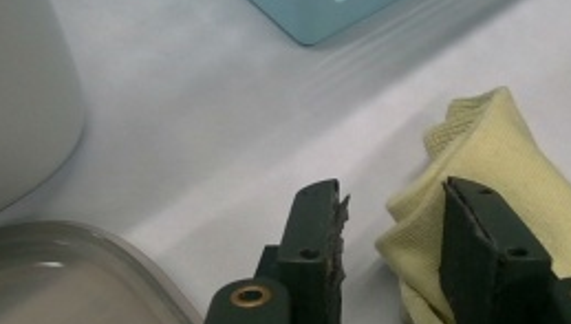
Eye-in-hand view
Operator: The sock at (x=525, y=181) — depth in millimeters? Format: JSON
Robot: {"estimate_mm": 90}
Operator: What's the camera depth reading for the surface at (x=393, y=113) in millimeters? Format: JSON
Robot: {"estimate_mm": 153}
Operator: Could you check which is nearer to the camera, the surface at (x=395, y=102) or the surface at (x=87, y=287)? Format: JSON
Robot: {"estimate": "surface at (x=87, y=287)"}
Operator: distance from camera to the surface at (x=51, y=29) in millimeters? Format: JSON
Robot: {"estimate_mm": 116}
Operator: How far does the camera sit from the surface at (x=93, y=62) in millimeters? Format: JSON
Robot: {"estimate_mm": 160}
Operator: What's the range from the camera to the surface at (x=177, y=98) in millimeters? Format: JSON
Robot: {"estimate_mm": 154}
